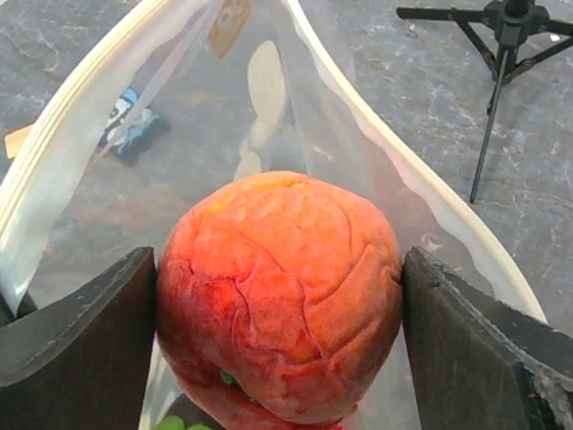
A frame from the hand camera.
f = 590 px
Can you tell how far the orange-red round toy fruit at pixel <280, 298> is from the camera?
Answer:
12.5 cm
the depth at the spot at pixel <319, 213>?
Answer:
13.5 cm
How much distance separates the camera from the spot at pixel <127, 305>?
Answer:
11.7 cm
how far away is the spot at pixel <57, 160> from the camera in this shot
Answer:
11.1 cm
